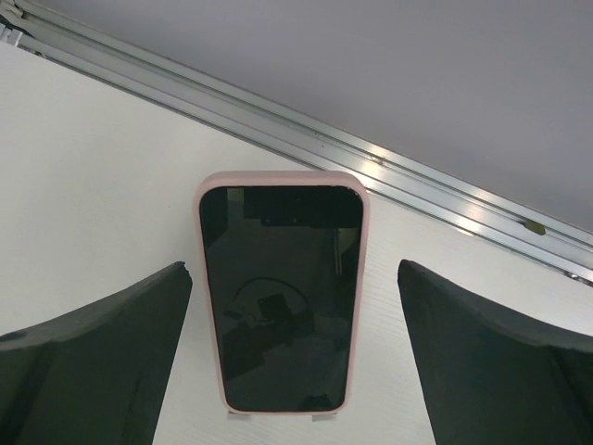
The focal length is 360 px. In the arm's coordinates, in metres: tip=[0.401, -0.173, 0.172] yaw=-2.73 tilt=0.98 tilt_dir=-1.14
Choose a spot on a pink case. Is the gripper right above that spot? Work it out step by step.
Pink case: pixel (282, 298)
Spot straight below the gripper: (295, 269)
Offset right in the image ≈ -0.007 m
Offset up in the image ≈ -0.014 m
Image right, in the arm's axes = (cos(yaw), sin(yaw)) = (cos(-2.73), sin(-2.73)) = (-0.916, -0.400)
Image up, in the arm's axes = (-sin(yaw), cos(yaw)) = (0.400, -0.916)
Move = offset right × image right + offset up × image up = -0.007 × (-0.916, -0.400) + (-0.014) × (0.400, -0.916) = (0.001, 0.016) m
Goal = tip + move = (0.401, -0.173) + (0.001, 0.016) = (0.402, -0.157) m
Length of the move = √(0.001² + 0.016²) = 0.016 m
Lined up (within 0.02 m)? 0.016 < 0.02, so yes
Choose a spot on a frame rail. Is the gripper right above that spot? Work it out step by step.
Frame rail: pixel (389, 171)
Spot straight below the gripper: (295, 269)
Offset right in the image ≈ 0.079 m
Offset up in the image ≈ 0.084 m
Image right, in the arm's axes = (cos(yaw), sin(yaw)) = (cos(-2.73), sin(-2.73)) = (-0.916, -0.400)
Image up, in the arm's axes = (-sin(yaw), cos(yaw)) = (0.400, -0.916)
Move = offset right × image right + offset up × image up = 0.079 × (-0.916, -0.400) + 0.084 × (0.400, -0.916) = (-0.039, -0.109) m
Goal = tip + move = (0.401, -0.173) + (-0.039, -0.109) = (0.362, -0.282) m
Length of the move = √((-0.039)² + (-0.109)²) = 0.116 m
Lined up (within 0.02 m)? 0.116 ≥ 0.02, so no
